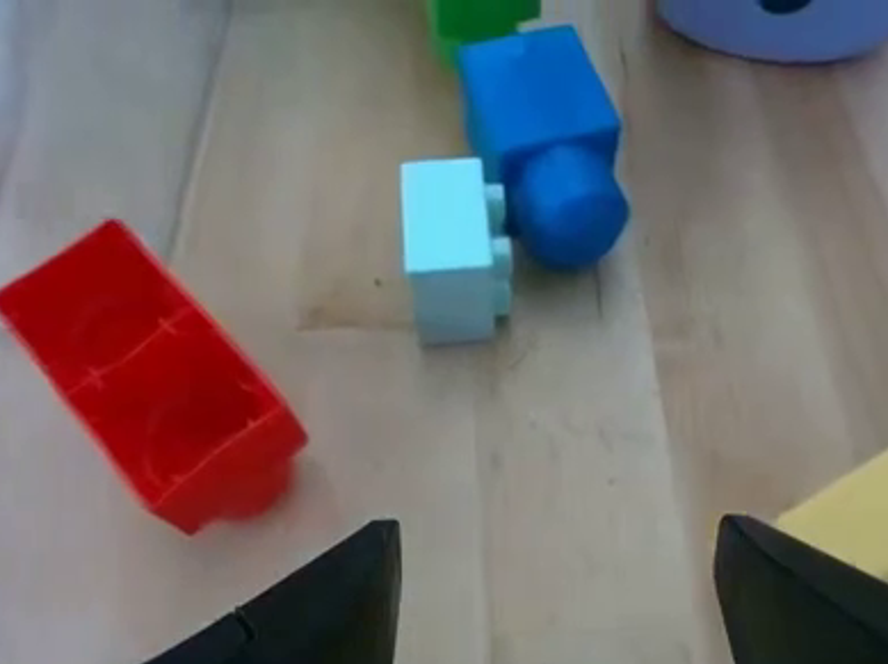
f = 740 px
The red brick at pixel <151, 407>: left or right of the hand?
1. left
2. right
1
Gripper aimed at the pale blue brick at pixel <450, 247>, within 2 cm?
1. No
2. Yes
1
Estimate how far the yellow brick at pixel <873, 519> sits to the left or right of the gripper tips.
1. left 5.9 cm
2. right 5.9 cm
2
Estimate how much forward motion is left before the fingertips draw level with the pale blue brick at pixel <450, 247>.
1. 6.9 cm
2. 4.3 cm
1
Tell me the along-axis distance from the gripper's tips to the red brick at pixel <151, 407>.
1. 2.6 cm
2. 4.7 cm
2
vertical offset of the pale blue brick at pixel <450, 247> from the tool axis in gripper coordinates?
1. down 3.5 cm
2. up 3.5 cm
2
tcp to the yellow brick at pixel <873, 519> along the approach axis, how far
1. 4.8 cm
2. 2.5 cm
2
